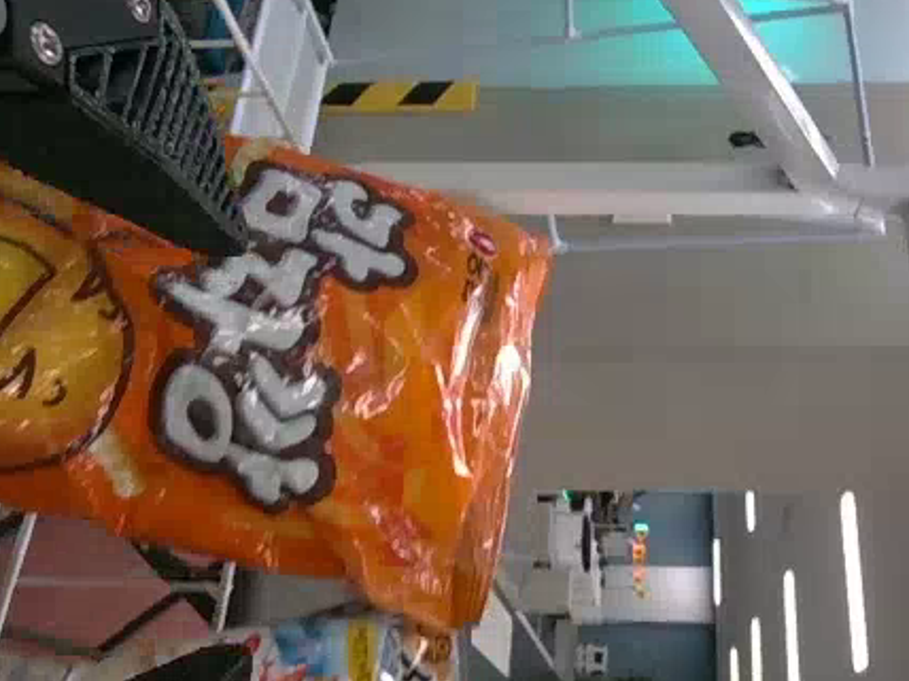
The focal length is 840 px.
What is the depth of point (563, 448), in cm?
202.9
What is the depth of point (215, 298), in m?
0.240
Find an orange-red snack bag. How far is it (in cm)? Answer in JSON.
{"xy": [298, 404], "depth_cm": 24.3}
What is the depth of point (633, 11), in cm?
184.5
